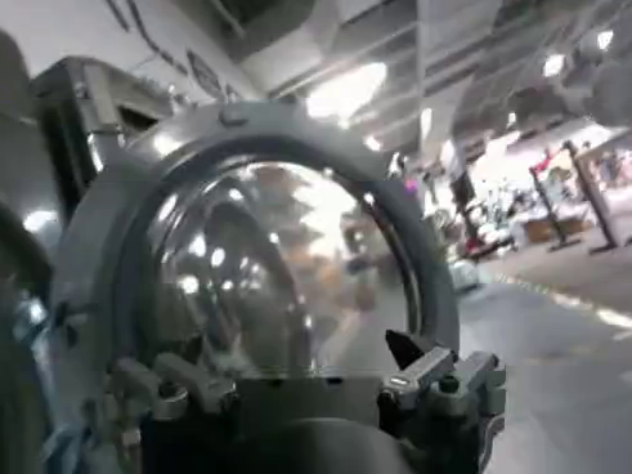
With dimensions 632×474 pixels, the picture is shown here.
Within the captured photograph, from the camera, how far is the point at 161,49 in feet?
10.224

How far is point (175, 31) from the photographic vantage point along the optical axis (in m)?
3.548

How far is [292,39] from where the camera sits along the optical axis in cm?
501.5

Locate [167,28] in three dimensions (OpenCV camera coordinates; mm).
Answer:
(-1217, -1705, 3396)

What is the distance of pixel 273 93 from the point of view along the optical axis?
628.1 cm

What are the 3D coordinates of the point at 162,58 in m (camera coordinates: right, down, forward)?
(-1.145, -1.329, 3.084)

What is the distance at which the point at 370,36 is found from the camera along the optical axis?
6008 millimetres

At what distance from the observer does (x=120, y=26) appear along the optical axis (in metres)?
2.612

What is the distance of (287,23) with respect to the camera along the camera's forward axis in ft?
16.031

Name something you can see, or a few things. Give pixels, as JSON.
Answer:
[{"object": "door", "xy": [278, 253]}]

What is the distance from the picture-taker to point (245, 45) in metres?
5.042
